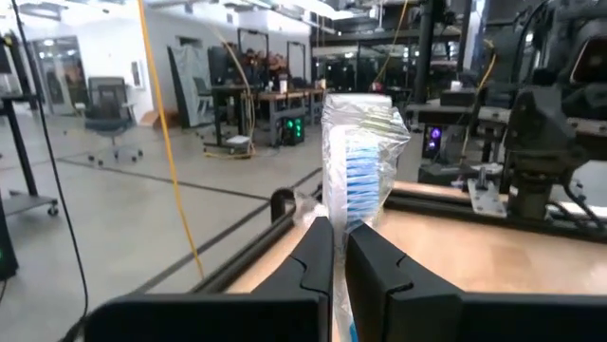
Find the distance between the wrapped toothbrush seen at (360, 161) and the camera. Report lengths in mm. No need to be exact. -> ~99 millimetres.
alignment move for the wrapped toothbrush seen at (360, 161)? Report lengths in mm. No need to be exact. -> 8 millimetres to the right, 25 millimetres up.
